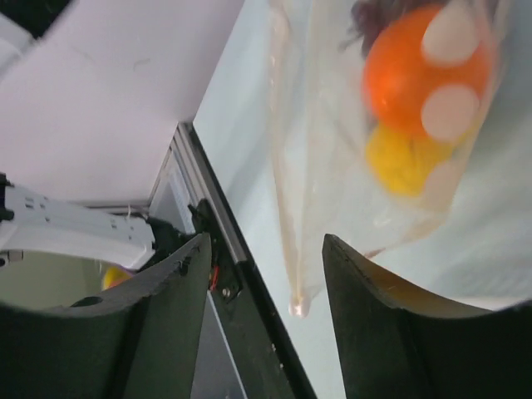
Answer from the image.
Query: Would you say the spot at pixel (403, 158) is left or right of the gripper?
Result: right
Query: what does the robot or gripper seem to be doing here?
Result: handling a bag of colorful items
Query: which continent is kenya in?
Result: kenya is in africa.
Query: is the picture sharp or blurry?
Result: it's pretty blurry, with soft edges all over.
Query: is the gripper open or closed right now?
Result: it looks open, with a gap between the two dark fingers.
